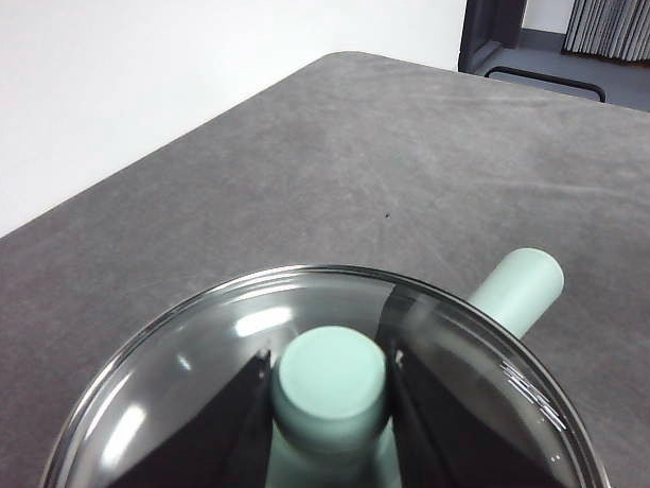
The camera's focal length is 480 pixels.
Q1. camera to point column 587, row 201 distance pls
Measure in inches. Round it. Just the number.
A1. 19

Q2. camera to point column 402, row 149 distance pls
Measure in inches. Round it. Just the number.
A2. 22

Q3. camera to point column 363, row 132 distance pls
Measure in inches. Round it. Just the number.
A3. 23

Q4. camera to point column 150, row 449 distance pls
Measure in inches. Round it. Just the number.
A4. 6

